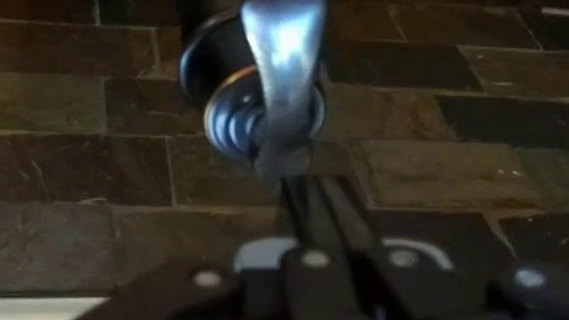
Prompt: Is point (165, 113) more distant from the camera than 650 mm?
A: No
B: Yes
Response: A

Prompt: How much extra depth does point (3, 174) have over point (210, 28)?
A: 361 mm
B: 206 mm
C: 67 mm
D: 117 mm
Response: C

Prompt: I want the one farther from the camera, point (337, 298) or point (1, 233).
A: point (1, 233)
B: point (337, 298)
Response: A

